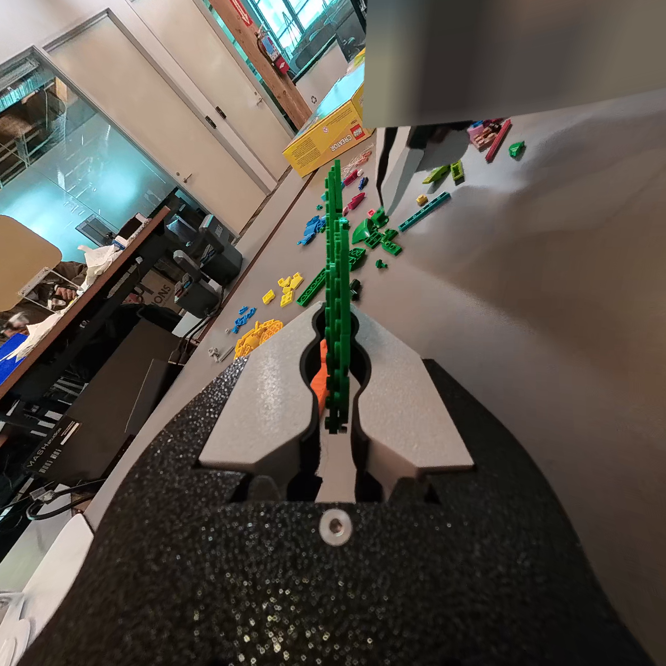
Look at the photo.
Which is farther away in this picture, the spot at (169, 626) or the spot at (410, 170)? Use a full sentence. Of the two, the spot at (169, 626) and the spot at (410, 170), the farther is the spot at (410, 170).
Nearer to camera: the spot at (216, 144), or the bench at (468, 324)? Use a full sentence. Between the spot at (216, 144) and the bench at (468, 324), the one closer to the camera is the bench at (468, 324).
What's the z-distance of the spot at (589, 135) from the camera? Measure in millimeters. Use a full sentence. The spot at (589, 135) has a depth from the camera of 181 mm.
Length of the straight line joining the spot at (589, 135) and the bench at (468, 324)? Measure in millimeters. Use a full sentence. The distance from the spot at (589, 135) to the bench at (468, 324) is 154 mm.
